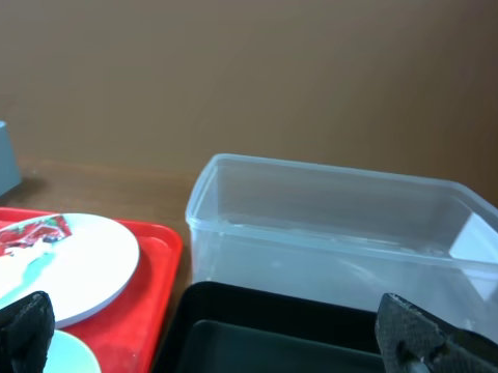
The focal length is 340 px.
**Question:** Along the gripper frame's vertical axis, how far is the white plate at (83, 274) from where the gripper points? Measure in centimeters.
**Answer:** 16.9 centimeters down.

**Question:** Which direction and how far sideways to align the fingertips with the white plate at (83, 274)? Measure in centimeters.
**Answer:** 14.5 centimeters to the left.

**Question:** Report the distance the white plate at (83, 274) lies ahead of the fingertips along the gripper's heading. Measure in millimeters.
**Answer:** 221 millimeters.

